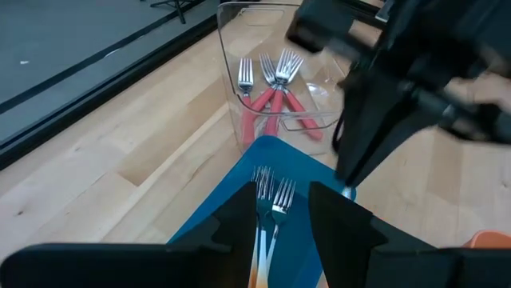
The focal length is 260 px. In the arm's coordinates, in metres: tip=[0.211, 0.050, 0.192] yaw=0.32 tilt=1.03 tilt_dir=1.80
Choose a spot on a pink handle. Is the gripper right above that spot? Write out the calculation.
Pink handle: at (272, 125)
Where the gripper would land: (240, 286)
Gap right in the picture ≈ 0.040 m
Gap up in the picture ≈ 0.220 m
Picture right, in the arm's axes = (cos(yaw), sin(yaw)) = (cos(0.32), sin(0.32)) = (0.949, 0.315)
Picture up, in the arm's axes = (-sin(yaw), cos(yaw)) = (-0.315, 0.949)
Move = gap right · picture right + gap up · picture up = 0.040 · (0.949, 0.315) + 0.220 · (-0.315, 0.949) = (-0.031, 0.221) m
Target = tip + move = (0.211, 0.050) + (-0.031, 0.221) = (0.180, 0.271) m
Distance to move = √((-0.031)² + 0.221²) = 0.223 m
Lined up (within 0.02 m)? 0.223 ≥ 0.02, so no
